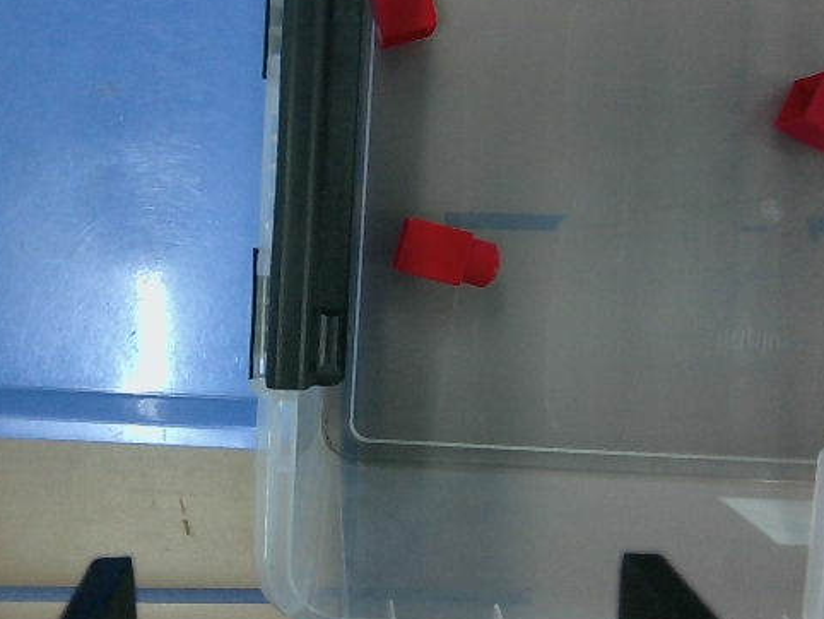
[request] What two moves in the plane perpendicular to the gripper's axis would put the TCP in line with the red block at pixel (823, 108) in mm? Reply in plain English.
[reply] The gripper is lined up with the red block at pixel (823, 108) once it moves 275 mm to the right and 123 mm up.
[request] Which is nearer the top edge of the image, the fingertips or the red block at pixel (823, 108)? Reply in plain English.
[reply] The red block at pixel (823, 108) is nearer the top of the image than the fingertips.
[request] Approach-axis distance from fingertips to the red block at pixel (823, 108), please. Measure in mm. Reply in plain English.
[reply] Along where the gripper points, the separation between its tips and the red block at pixel (823, 108) is 304 mm.
